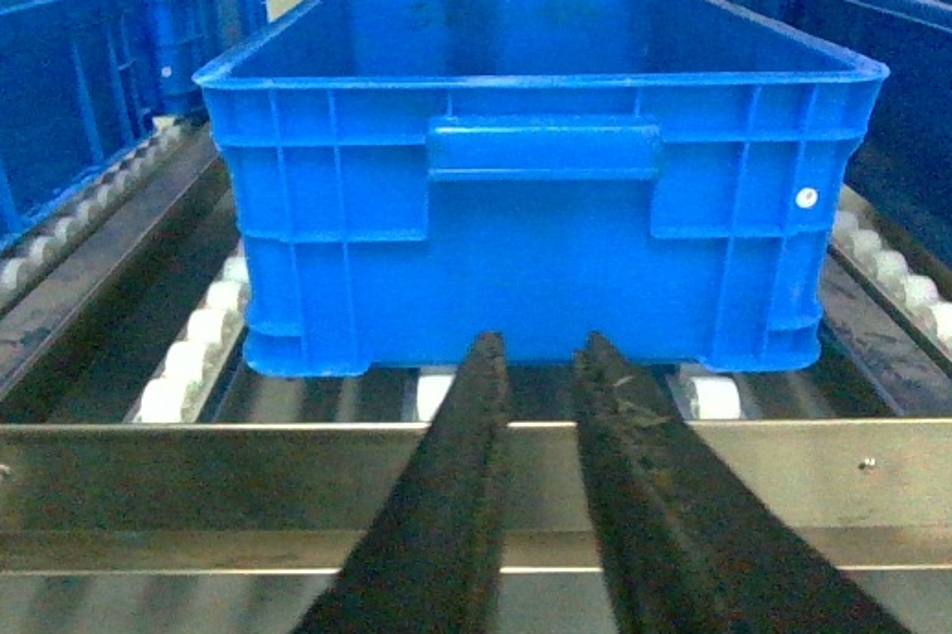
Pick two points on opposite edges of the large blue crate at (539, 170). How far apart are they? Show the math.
True size ≈ 29.0 cm
Endpoints: (233, 174), (843, 168)
Apparent size = √((843 - 233)² + (174 - 168)²) = 610 px
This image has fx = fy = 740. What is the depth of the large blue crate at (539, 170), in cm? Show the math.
Distance from the camera = focal length · true size / apparent size = 740 · 29.0 / 610 = 35.2 cm
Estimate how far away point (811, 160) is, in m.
0.343
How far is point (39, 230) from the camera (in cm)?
60.6
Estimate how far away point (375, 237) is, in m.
0.355
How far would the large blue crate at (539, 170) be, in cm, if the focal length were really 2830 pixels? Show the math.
Distance from the camera = focal length · true size / apparent size = 2830 · 29.0 / 610 = 134.5 cm
